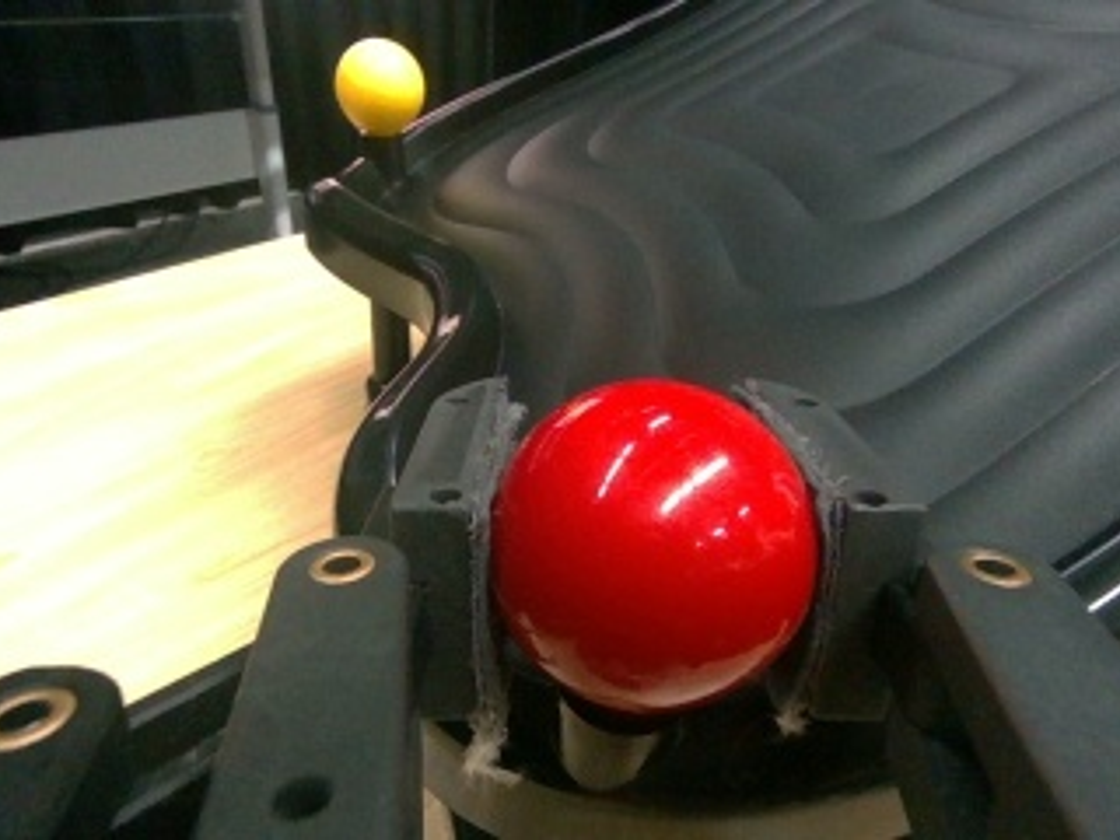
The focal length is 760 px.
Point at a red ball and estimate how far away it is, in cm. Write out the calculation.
Position in the image: (652, 516)
Endpoints: (535, 430), (768, 663)
Size in pixels = √((768 - 535)² + (663 - 430)²) = 330 px
Actual size ≈ 3.4 cm
Distance from the camera = focal length × actual size / size in pixels = 760 × 3.4 / 330 = 7.8 cm
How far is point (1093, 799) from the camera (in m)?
0.05
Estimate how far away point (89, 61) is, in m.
1.62
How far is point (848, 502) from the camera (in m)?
0.08
